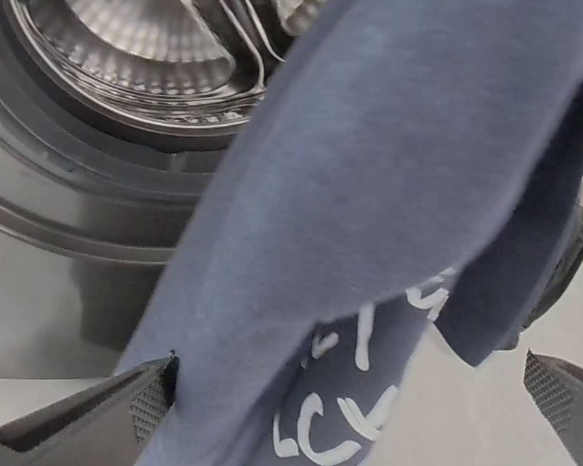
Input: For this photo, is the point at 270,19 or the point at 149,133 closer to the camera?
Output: point at 149,133
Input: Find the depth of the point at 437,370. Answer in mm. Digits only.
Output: 658
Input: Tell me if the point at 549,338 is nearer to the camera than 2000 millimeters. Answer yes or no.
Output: Yes
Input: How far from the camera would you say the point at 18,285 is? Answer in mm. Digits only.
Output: 289
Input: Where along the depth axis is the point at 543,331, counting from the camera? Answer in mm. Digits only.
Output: 850
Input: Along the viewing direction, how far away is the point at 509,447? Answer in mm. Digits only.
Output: 559
